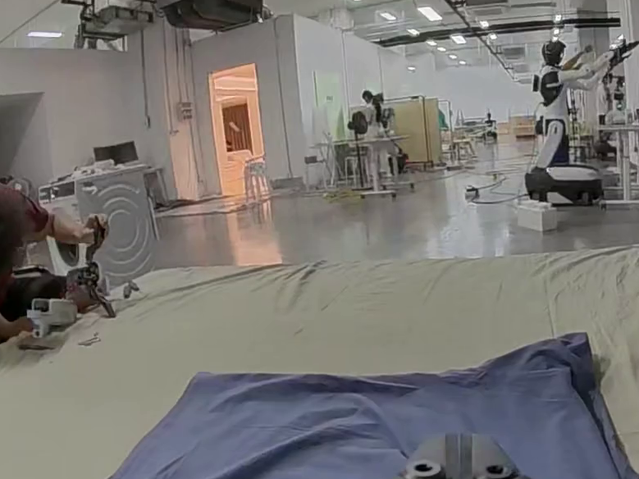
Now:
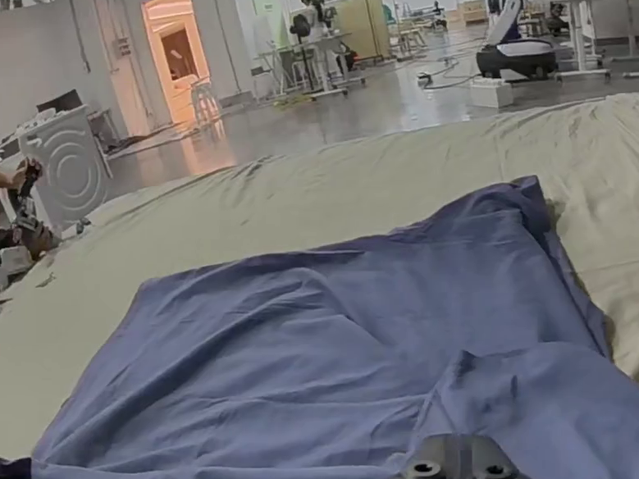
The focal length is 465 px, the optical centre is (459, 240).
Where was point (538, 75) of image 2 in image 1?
[584, 200]
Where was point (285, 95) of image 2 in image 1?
[334, 188]
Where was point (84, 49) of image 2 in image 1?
[148, 104]
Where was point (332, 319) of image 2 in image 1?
[386, 452]
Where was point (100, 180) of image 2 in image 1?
[147, 238]
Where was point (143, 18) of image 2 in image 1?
[208, 87]
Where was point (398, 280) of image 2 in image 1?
[451, 422]
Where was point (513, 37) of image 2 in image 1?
[562, 160]
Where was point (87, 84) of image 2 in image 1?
[145, 138]
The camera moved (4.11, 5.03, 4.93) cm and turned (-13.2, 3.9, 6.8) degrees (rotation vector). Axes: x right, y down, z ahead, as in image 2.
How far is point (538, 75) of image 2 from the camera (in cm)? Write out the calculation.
In image 1: (584, 200)
Lens distortion: too large to triangulate
Depth by eye ≈ 395.0 cm
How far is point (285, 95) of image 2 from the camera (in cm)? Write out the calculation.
In image 1: (334, 188)
Lens distortion: too large to triangulate
Depth by eye ≈ 609.0 cm
